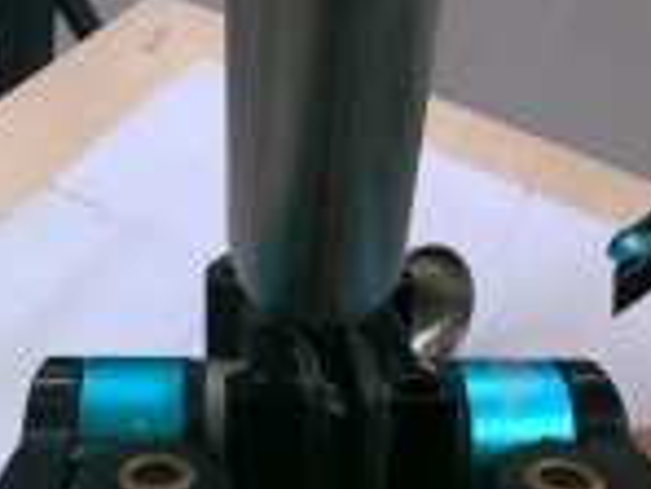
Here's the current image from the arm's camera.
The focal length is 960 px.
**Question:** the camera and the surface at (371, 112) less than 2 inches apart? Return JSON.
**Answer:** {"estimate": false}

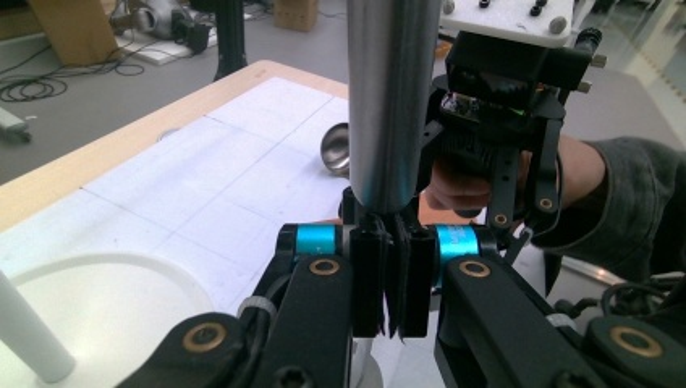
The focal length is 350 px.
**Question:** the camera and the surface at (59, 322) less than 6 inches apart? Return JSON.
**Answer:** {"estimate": false}

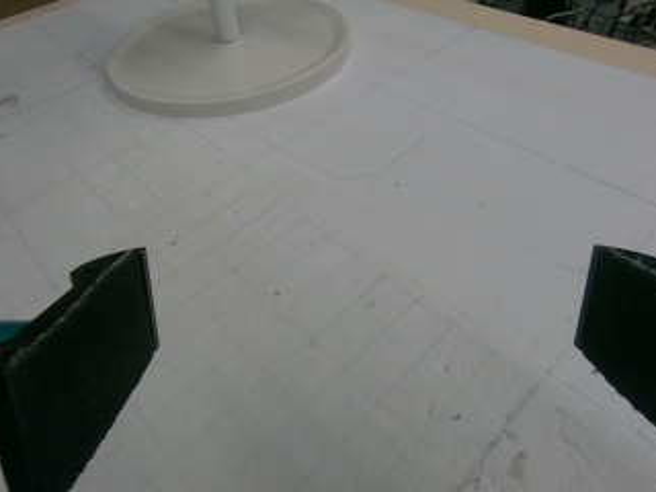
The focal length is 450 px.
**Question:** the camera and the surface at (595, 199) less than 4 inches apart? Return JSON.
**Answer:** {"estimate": false}

